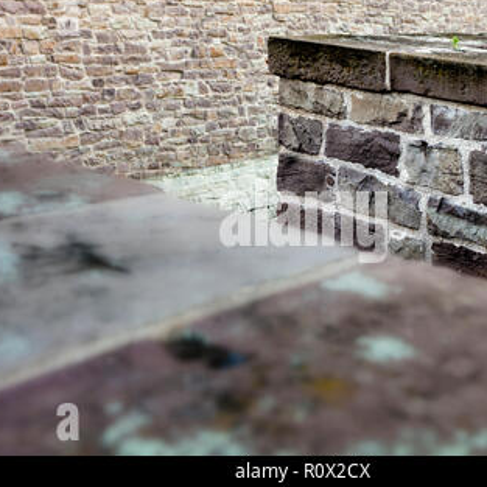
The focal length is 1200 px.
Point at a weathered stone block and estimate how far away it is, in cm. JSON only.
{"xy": [329, 63], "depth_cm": 431.6}
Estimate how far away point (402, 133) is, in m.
4.158
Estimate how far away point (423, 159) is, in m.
4.114
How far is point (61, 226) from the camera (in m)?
2.699
